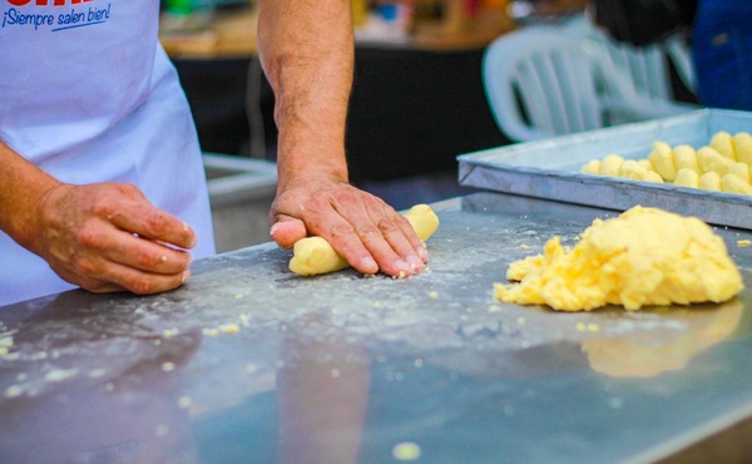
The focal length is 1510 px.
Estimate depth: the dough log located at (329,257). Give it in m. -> Approximately 1.476 m.
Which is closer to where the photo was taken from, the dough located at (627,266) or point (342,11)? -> The dough located at (627,266).
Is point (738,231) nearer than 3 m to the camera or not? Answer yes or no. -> Yes.
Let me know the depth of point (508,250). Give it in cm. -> Approximately 153.3 cm.
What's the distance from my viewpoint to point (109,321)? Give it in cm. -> Approximately 138.8 cm.
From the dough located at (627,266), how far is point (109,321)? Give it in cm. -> Approximately 47.3 cm.
